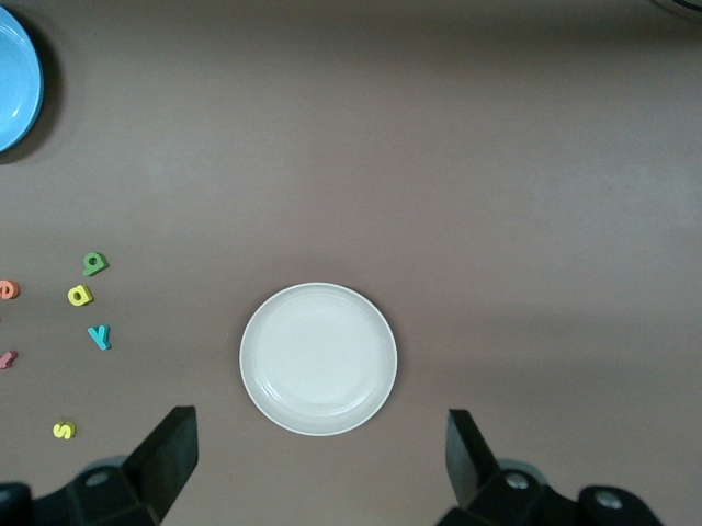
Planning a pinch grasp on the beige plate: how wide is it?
20.0 centimetres
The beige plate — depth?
55.0 centimetres
